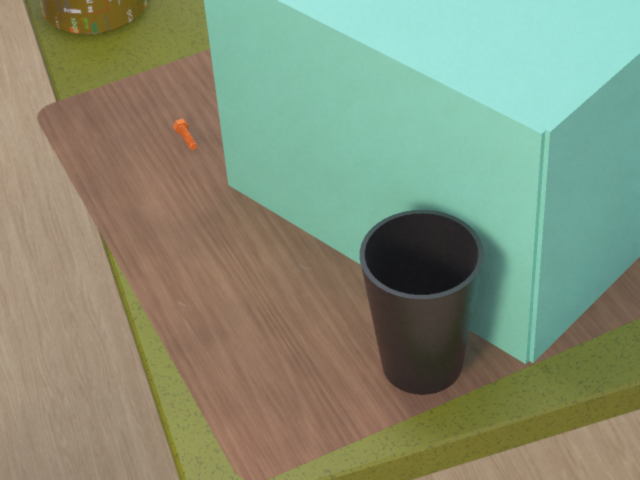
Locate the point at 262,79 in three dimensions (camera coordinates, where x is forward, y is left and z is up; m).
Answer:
(0.963, 0.037, 0.102)

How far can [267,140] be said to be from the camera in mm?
1001

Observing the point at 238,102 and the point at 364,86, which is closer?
the point at 364,86

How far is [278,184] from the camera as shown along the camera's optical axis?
1.024 m

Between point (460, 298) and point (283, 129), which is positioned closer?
point (460, 298)

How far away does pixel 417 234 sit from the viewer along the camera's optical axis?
0.910 metres

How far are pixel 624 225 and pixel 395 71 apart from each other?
195 mm

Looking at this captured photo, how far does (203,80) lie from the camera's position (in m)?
1.155

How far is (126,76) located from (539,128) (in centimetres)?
44.9

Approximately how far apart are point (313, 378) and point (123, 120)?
292 millimetres

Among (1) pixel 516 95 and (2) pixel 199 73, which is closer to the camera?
(1) pixel 516 95

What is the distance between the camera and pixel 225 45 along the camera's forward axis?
0.970 m

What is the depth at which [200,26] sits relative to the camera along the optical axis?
120.4cm

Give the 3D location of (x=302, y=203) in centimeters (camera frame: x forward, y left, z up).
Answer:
(101.7, 1.2, 2.5)

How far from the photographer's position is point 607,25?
0.868 meters

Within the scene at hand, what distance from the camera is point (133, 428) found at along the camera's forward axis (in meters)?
2.090

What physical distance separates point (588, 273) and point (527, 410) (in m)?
0.097
